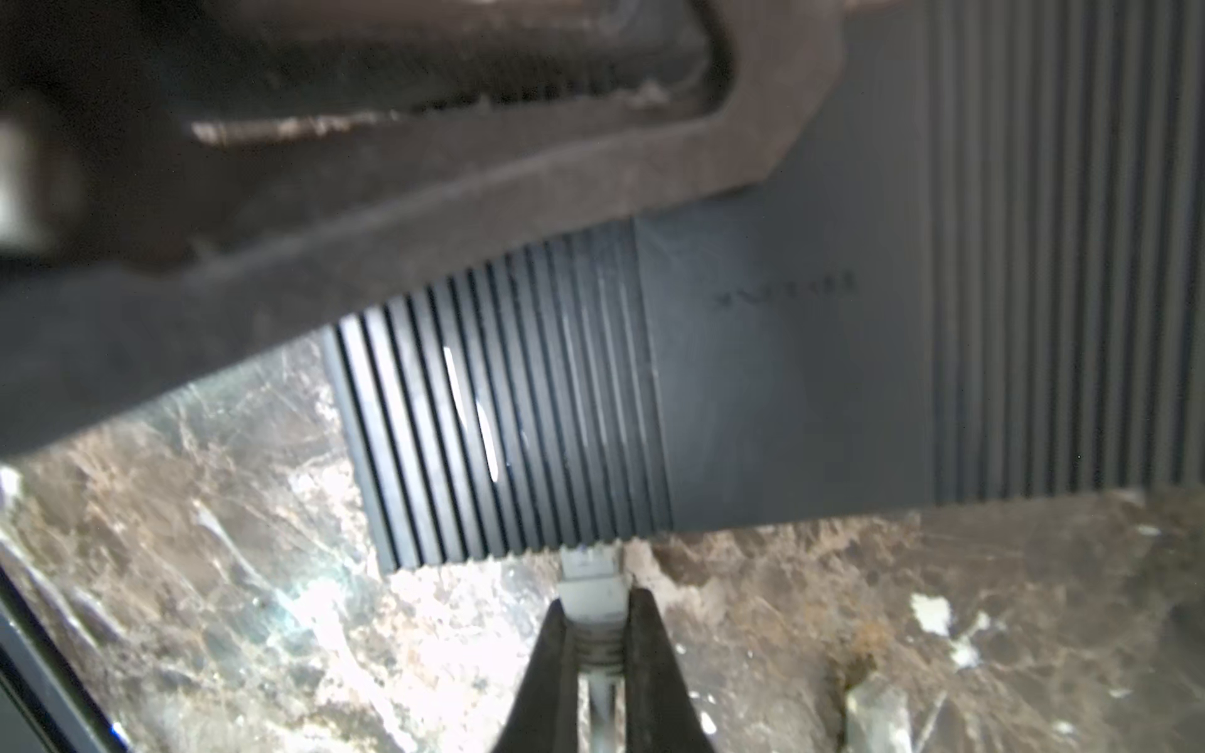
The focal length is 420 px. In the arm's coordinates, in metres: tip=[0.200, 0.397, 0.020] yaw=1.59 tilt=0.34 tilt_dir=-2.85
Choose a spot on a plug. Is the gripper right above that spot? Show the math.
Plug: pixel (590, 584)
Spot straight below the gripper: (597, 614)
Error right in the image ≈ 0.000 m
Error up in the image ≈ 0.013 m
Image right, in the arm's axes = (cos(yaw), sin(yaw)) = (cos(1.59), sin(1.59)) = (-0.019, 1.000)
Image up, in the arm's axes = (-sin(yaw), cos(yaw)) = (-1.000, -0.019)
Move = error right × image right + error up × image up = 0.000 × (-0.019, 1.000) + 0.013 × (-1.000, -0.019) = (-0.013, 0.000) m
Goal = tip + move = (0.200, 0.397) + (-0.013, 0.000) = (0.187, 0.397) m
Length of the move = √((-0.013)² + 0.000²) = 0.013 m
Lined up (within 0.02 m)? 0.013 < 0.02, so yes
